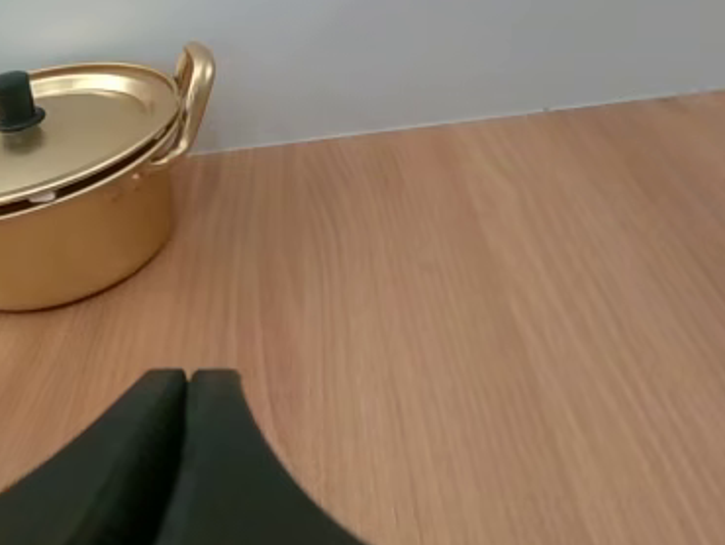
the small black knob at pixel (10,104)/point (18,453) closer to camera ... point (18,453)
depth of point (263,144) ... 50 cm
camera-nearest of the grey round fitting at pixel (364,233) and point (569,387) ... not found
depth to point (533,355) ... 32 cm
pot position in the image ... (44,253)
